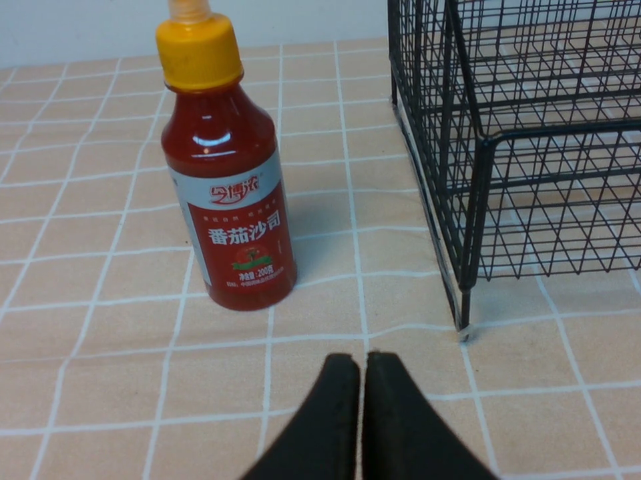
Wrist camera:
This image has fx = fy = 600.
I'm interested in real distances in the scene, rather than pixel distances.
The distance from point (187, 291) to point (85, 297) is 2.1 in.
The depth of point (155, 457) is 9.9 in.
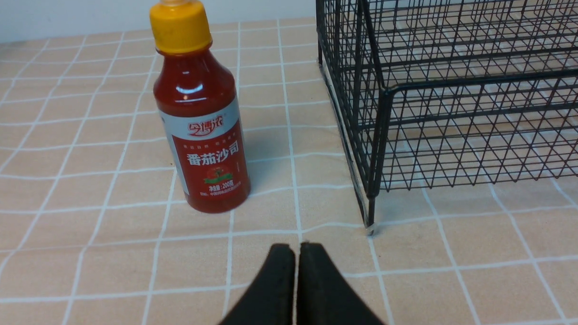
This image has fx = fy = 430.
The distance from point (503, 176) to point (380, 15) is 10.8 in.
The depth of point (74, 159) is 14.2 in.
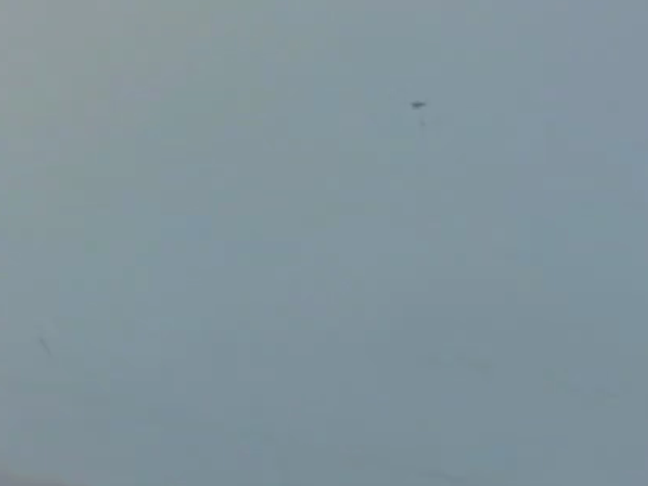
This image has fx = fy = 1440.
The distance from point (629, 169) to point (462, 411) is 6.2 in.
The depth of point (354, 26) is 21.2 in.
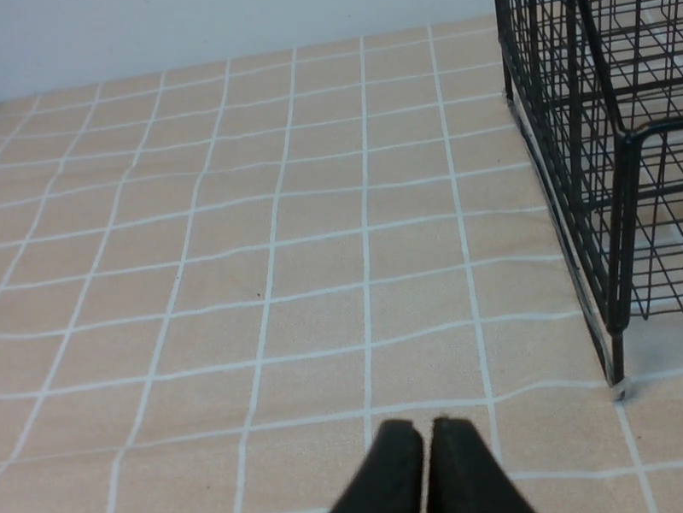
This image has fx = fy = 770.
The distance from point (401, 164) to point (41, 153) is 9.8 in.
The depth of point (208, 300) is 14.5 in.
